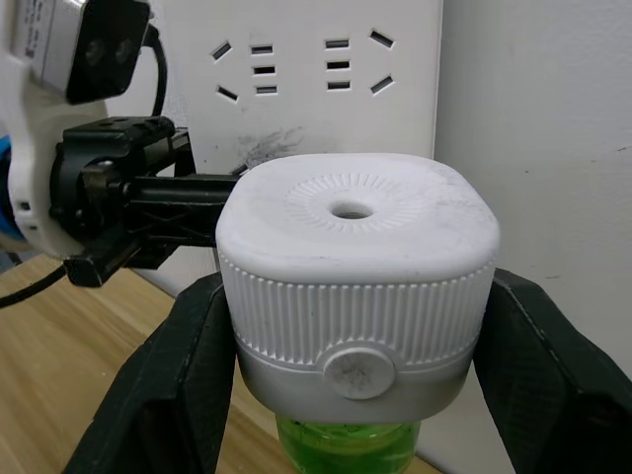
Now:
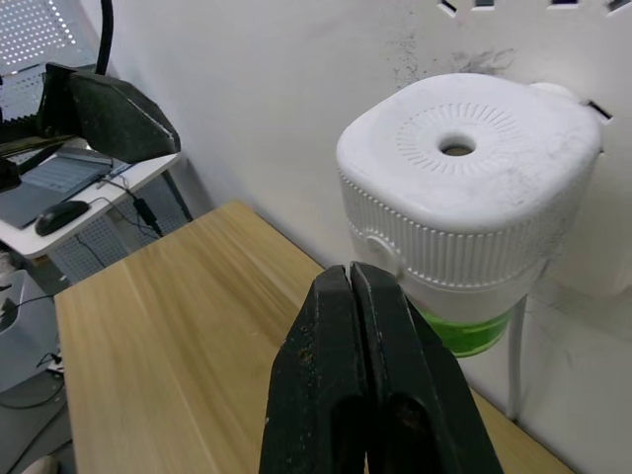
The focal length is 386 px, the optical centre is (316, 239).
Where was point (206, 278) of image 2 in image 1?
[43, 324]
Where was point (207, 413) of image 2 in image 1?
[49, 470]
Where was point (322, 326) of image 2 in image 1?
on the gripper
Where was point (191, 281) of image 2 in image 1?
[22, 329]
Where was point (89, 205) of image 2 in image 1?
out of view
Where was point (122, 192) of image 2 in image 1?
out of view
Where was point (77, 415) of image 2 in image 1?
out of view
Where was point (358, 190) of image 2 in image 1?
moved
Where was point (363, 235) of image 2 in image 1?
moved
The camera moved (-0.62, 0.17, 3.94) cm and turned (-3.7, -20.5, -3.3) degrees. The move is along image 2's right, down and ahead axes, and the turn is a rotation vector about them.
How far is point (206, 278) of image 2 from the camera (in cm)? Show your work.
Match in image 1: (43, 324)
Lens distortion: small
Corrected for the turn = (43, 324) rotated by (3.7, 20.5, 3.3) degrees = (213, 277)
Disparity in x = 213 − 206 = 7 px, too small to triangulate
Depth by eye ≈ 47.4 cm
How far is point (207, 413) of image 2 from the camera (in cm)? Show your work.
Match in image 1: (49, 470)
Lens distortion: small
Corrected for the turn = (49, 470) rotated by (3.7, 20.5, 3.3) degrees = (214, 396)
Disparity in y = 396 − 413 = -17 px
Pixels from centre = 396 − 239 = 157 px
Depth = (focal length × move down − pixels from centre × move ahead) ÷ disparity = (386 × 0.17 − 157 × 3.94) ÷ (-17) = (65.62 − 618.58) ÷ (-17) = -552.96 ÷ (-17) = 32.5 cm
